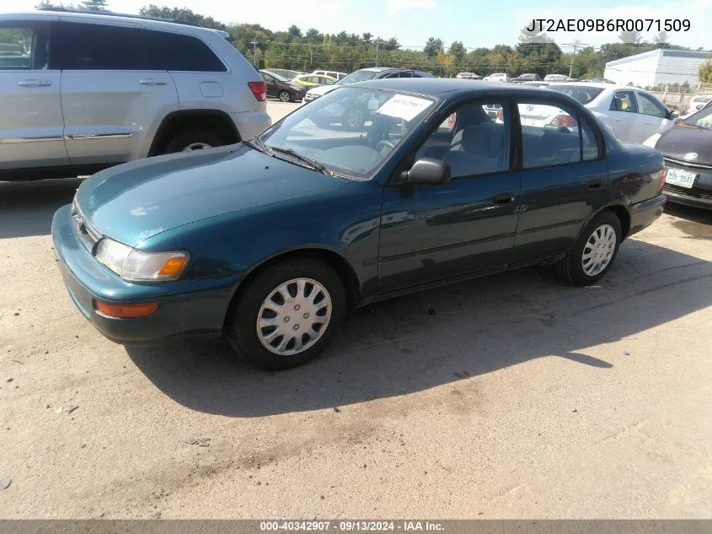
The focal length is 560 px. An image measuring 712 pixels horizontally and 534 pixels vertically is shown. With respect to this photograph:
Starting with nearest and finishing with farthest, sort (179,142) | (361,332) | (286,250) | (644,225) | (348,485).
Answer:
(348,485)
(286,250)
(361,332)
(644,225)
(179,142)

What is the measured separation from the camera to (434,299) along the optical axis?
14.5 ft

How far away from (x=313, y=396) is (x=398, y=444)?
0.58 m

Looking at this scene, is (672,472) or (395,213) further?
(395,213)

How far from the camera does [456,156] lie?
3.76 meters

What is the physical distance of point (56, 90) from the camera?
5.66 meters

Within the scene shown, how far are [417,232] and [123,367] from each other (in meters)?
1.92

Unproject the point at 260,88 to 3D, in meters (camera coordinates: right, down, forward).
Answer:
(-1.16, -2.18, 6.84)

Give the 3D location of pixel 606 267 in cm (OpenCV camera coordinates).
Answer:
(220, 0, 494)

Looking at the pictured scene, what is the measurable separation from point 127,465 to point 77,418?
468 millimetres

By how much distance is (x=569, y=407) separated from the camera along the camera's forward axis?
3.16 meters

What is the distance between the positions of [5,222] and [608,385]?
5.62 meters

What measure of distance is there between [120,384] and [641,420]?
9.44 ft

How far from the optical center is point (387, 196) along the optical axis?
132 inches

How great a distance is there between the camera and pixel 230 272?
9.45 ft

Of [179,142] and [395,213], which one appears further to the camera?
[179,142]

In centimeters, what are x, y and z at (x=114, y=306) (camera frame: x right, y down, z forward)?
(-118, 19, 274)

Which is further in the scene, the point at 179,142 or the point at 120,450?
the point at 179,142

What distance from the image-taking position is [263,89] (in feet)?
22.7

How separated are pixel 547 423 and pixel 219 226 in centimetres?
202

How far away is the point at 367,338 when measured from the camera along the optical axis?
377 cm

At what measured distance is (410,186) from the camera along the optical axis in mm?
3432

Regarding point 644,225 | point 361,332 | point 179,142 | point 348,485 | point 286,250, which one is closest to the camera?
point 348,485
